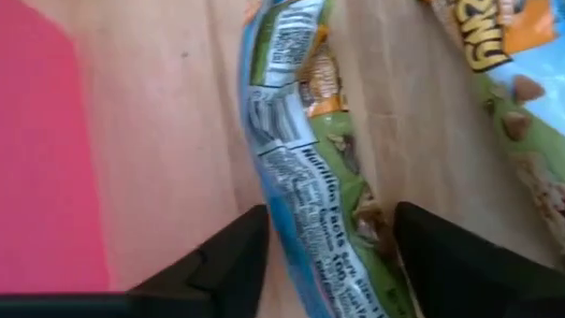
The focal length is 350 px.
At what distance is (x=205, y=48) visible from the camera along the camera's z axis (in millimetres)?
104

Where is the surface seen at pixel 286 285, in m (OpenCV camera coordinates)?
(0.001, 0.035, 0.098)

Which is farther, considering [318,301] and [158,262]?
[158,262]

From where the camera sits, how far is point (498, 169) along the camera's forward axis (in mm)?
86

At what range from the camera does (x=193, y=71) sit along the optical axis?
0.341 feet

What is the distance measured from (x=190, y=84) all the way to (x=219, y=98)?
1.0 cm

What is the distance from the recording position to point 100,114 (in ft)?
0.37

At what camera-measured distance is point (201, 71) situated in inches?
4.07

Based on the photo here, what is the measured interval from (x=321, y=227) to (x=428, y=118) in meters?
0.04

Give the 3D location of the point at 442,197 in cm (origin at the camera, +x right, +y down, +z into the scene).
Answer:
(4.2, 1.0, 9.0)

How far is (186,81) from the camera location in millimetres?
104

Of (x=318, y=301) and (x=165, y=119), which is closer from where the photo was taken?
(x=318, y=301)

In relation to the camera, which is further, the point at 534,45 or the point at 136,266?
the point at 136,266

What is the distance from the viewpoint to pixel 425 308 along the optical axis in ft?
0.28

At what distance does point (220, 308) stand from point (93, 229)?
6.4 cm

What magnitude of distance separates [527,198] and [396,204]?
0.106 ft

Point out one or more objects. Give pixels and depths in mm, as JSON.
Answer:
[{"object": "tan-and-light-blue granola bar", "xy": [307, 149], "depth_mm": 81}]

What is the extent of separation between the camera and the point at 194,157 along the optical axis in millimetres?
104
